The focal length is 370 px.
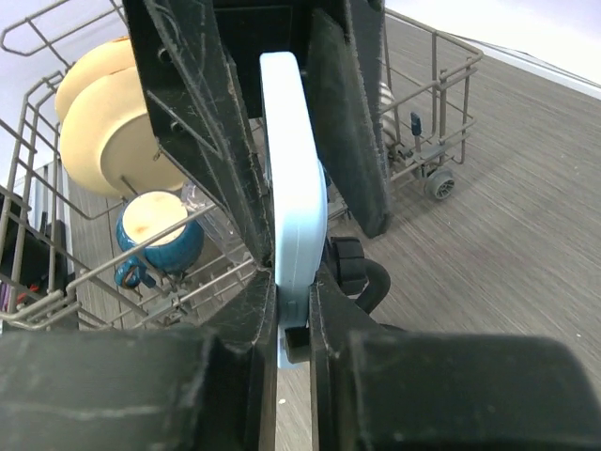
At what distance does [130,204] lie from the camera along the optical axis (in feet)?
1.201

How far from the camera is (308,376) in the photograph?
1.128ft

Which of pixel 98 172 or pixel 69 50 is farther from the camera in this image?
pixel 69 50

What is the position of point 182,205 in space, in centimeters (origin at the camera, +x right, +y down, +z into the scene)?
(-11.4, -1.9, 35.2)

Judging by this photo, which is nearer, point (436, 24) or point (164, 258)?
point (164, 258)

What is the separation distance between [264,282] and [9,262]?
506 mm

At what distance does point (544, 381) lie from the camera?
3.1 centimetres

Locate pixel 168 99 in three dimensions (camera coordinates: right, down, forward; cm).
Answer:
(-5.1, -4.8, 14.0)

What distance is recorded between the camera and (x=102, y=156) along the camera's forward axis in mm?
385

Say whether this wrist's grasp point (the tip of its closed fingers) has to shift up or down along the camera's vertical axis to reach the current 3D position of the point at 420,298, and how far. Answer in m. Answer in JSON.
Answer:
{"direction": "down", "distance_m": 0.054}

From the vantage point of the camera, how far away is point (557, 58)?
0.533 m

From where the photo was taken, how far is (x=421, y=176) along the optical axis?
1.218 feet

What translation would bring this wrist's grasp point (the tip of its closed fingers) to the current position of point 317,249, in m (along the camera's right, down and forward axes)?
(0.007, -0.011, -0.051)

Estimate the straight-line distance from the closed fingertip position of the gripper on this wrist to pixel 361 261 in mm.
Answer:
34

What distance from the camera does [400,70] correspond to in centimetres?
60.3

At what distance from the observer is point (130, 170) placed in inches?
16.55

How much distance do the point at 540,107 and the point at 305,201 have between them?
51.4 cm

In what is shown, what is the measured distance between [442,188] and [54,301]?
0.383 metres

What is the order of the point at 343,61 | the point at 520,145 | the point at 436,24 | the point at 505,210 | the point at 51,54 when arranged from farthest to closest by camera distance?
the point at 436,24 → the point at 51,54 → the point at 520,145 → the point at 505,210 → the point at 343,61

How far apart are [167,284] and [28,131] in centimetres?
48.6

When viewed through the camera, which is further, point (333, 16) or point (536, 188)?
point (536, 188)

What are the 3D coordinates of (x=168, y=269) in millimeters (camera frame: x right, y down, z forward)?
(-136, 45, 374)

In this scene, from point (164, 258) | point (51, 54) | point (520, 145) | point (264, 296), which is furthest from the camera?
point (51, 54)

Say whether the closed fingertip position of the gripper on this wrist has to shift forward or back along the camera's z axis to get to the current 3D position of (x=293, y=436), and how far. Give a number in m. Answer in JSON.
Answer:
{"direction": "forward", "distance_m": 0.166}

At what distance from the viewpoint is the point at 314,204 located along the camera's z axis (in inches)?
3.55

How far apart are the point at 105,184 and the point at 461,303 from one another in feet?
1.313
